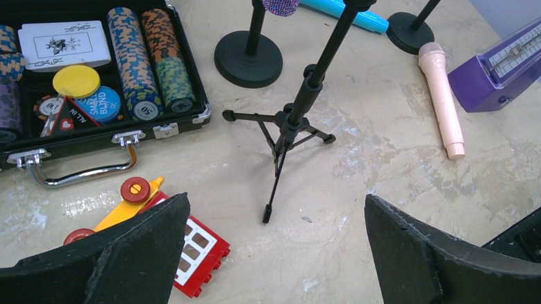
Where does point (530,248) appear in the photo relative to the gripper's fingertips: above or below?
Below
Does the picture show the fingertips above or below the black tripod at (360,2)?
Below
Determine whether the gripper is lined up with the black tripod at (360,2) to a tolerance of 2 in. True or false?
False
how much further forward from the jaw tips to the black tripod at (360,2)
Roughly 0.123 m
